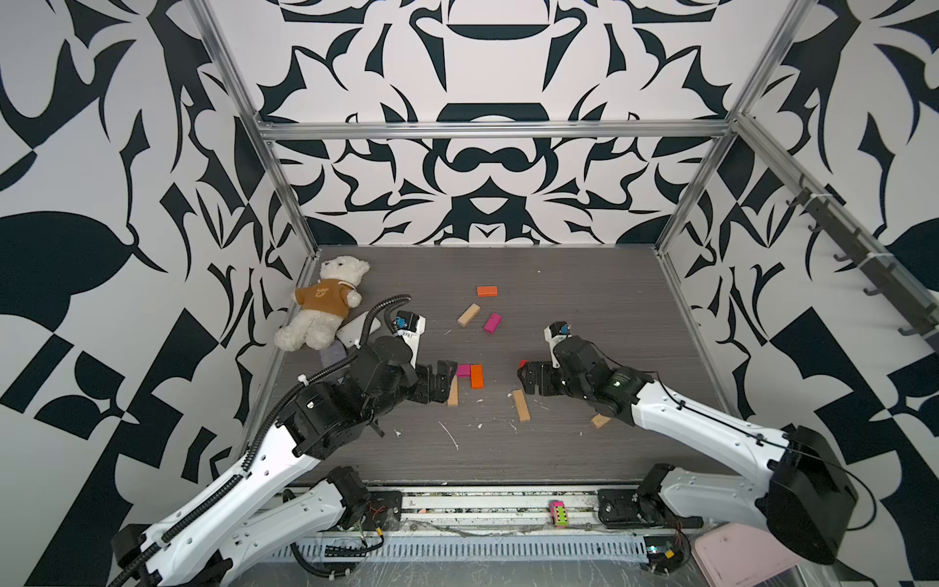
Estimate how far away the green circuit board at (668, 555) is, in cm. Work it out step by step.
Endpoints: (647, 555), (689, 555)
Physical span ≈ 7.7 cm
Span in the image = 689 − 647 = 42 px
Focal length ≈ 370 px
Distance from the camera = focal length × physical span ÷ span in the image = 370 × 7.7 ÷ 42 = 67.8 cm
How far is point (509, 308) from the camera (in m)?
1.097
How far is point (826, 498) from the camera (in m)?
0.439
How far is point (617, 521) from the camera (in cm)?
74.1
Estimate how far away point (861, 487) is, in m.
0.426
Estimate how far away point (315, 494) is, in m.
0.619
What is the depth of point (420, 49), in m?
0.815
